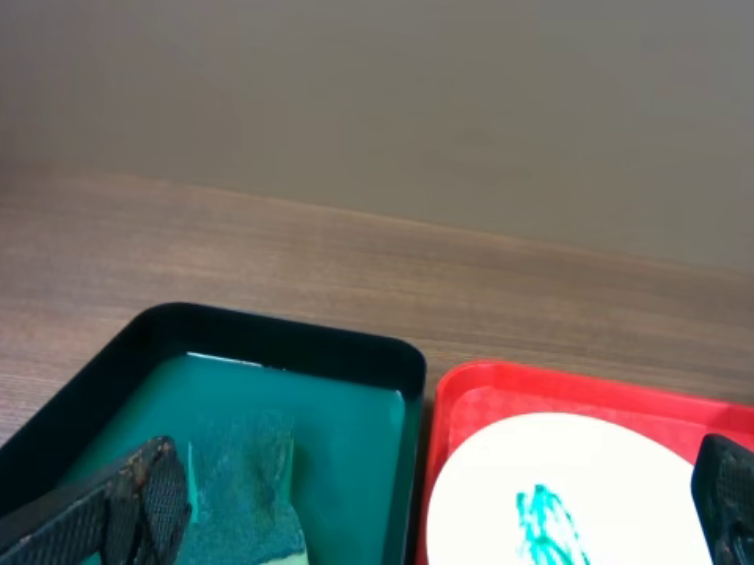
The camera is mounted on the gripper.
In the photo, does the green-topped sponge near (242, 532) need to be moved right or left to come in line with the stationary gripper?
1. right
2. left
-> 1
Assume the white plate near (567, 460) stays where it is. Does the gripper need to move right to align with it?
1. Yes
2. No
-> 1
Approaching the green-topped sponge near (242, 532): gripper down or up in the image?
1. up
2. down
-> 2
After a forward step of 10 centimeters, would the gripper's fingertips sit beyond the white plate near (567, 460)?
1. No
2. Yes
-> 1
